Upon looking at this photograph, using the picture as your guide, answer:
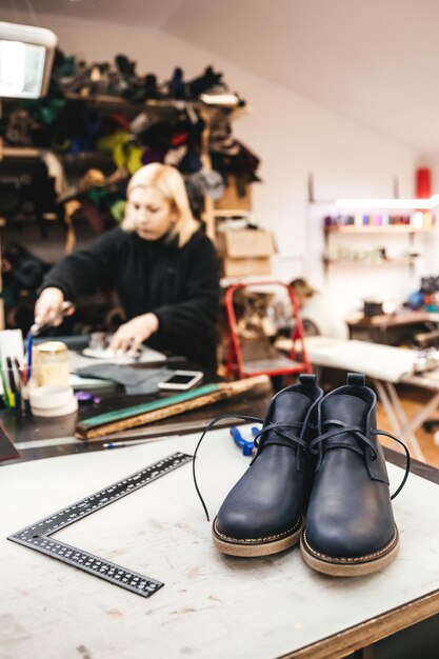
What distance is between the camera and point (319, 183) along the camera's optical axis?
16.1ft

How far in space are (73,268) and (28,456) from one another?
4.50 ft

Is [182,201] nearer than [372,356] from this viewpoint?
Yes

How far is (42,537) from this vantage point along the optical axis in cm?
76

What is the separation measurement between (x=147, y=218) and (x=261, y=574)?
5.61 ft

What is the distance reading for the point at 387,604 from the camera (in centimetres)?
60

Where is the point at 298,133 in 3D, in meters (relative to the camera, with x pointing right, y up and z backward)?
(0.63, 1.55, -4.60)

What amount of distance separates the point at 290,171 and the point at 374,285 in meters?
1.21

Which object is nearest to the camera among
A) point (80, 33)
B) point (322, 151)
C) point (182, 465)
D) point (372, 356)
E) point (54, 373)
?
point (182, 465)

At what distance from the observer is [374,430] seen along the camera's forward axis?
0.80 meters

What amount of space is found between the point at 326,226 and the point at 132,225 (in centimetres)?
304

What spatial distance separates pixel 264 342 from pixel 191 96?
1.76 metres

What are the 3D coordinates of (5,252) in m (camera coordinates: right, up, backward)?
(-1.35, 0.49, -3.68)

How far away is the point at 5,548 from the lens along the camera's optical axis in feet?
2.43

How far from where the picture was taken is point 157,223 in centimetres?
222

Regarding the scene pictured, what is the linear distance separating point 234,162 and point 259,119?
76 cm

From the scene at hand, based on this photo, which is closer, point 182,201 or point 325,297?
point 182,201

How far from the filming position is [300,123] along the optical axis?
3.87m

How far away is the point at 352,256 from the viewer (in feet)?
16.5

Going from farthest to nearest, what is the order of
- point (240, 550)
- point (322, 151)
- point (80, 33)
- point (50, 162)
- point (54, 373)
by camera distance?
point (322, 151) → point (50, 162) → point (80, 33) → point (54, 373) → point (240, 550)

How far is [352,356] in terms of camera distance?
9.53 feet

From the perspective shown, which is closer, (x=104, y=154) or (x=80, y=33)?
(x=80, y=33)

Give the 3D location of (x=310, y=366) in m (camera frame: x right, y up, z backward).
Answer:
(0.50, -0.21, -3.23)
